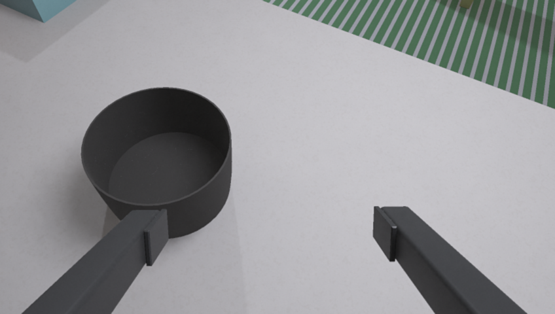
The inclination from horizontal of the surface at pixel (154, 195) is 0 deg.
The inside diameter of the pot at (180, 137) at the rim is 11.0 cm.
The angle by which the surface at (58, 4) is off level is 90 deg.
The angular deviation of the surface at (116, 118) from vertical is 1 deg.
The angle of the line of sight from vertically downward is 34 deg.
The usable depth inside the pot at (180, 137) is 6.0 cm.
